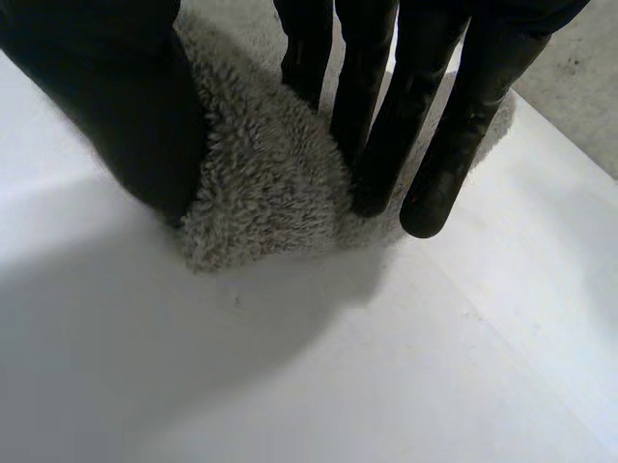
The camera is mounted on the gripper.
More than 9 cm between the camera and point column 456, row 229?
yes

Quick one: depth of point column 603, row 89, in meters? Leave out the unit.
0.538

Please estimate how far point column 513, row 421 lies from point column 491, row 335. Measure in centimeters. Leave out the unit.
3.6

